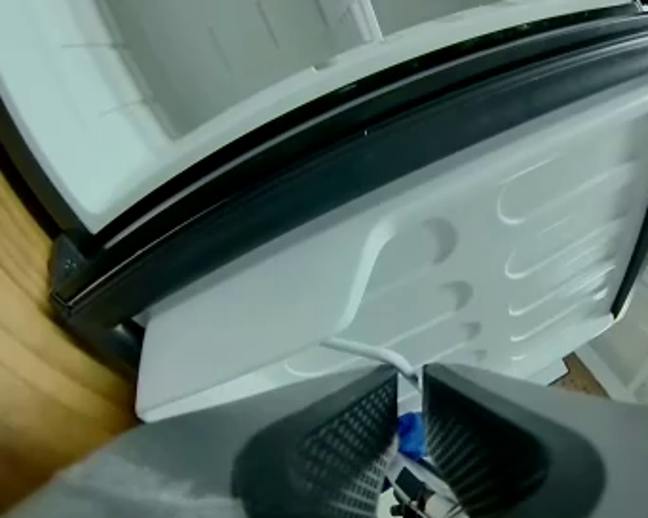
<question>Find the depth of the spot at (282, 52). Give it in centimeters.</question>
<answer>28.6 cm</answer>
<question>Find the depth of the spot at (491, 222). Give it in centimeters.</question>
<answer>14.7 cm</answer>
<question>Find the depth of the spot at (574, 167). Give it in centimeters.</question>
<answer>12.4 cm</answer>
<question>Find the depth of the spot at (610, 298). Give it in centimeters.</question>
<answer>22.7 cm</answer>
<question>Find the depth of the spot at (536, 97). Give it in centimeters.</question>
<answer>8.8 cm</answer>
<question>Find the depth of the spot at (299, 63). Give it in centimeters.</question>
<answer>29.3 cm</answer>
